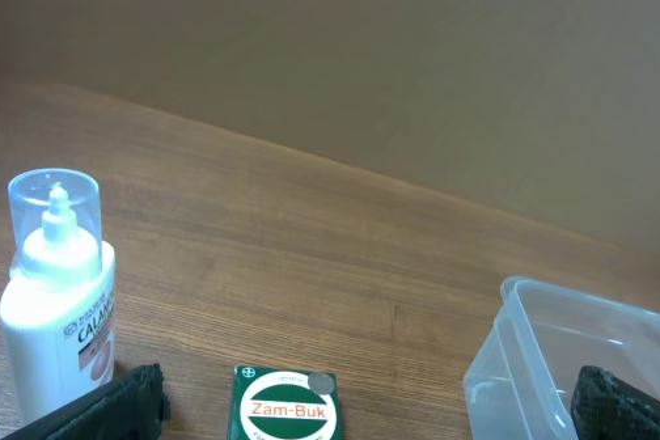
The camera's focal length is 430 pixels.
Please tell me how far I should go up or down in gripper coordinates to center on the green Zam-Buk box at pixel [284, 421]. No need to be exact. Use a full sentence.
The TCP, moving up or down in the gripper frame to center on the green Zam-Buk box at pixel [284, 421], needs to go 0.13 meters down.
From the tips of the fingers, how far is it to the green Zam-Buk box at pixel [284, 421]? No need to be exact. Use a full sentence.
Distance from the claw tips to the green Zam-Buk box is estimated at 0.17 meters.
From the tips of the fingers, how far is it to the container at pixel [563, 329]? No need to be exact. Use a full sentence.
Distance from the claw tips to the container at pixel [563, 329] is estimated at 0.27 meters.
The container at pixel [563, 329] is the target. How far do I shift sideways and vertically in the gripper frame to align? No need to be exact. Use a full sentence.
To line the gripper up with the container at pixel [563, 329] in its own frame, it should move 0.14 meters right and 0.13 meters down.
